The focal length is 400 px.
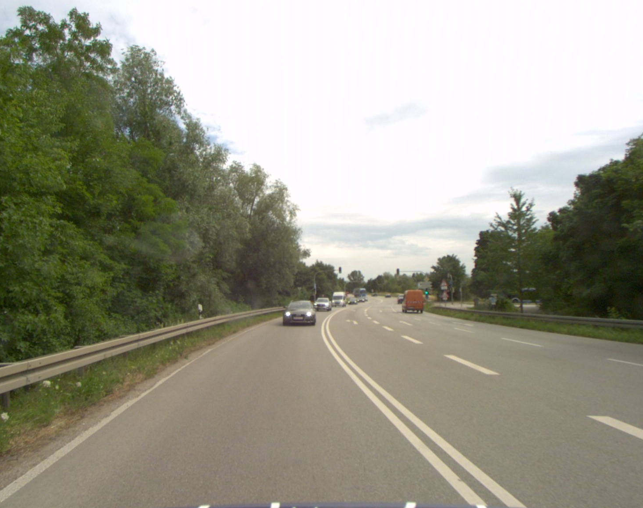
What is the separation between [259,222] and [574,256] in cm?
2400

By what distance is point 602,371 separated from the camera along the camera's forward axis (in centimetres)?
975

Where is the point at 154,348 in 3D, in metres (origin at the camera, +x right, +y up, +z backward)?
(-4.58, -2.56, -10.20)

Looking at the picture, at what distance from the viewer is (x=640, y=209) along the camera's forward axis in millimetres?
23367

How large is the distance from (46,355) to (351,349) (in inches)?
338

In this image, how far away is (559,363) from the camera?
10.8 metres

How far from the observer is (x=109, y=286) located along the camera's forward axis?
1100 centimetres

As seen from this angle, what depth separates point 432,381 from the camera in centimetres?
801

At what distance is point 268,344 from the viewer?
14.1 meters

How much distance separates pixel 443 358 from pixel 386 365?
7.59 ft

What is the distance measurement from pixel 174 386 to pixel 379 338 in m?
10.8

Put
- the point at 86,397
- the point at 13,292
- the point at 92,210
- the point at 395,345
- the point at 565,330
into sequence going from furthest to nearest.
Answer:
the point at 565,330
the point at 395,345
the point at 92,210
the point at 13,292
the point at 86,397

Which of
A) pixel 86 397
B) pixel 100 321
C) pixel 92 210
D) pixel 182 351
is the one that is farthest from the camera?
pixel 92 210

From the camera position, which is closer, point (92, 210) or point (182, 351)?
point (182, 351)

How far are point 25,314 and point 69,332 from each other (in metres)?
1.02

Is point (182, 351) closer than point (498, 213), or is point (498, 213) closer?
point (182, 351)

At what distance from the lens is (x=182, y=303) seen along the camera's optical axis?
20526 millimetres

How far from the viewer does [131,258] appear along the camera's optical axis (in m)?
13.1

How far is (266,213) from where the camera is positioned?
38.7 m

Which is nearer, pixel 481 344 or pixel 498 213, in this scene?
pixel 481 344

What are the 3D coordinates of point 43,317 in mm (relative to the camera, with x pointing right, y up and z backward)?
(-5832, -1304, -7662)

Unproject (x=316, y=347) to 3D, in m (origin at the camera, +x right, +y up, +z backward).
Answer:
(-0.24, -3.12, -13.09)

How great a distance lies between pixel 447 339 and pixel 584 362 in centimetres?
636
